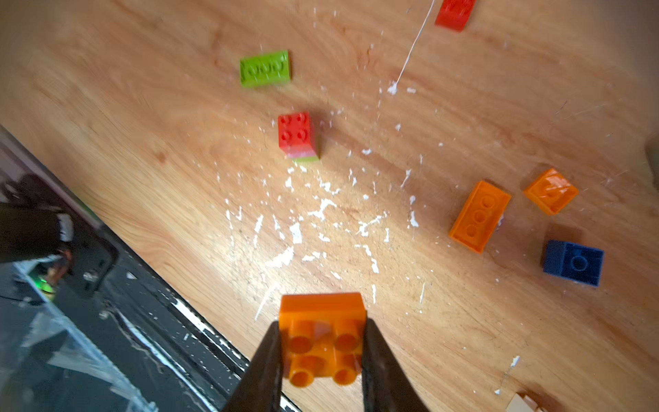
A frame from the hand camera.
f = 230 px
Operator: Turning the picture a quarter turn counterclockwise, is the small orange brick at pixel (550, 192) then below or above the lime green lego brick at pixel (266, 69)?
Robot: Above.
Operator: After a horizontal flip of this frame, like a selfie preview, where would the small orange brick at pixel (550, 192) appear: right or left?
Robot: Left.
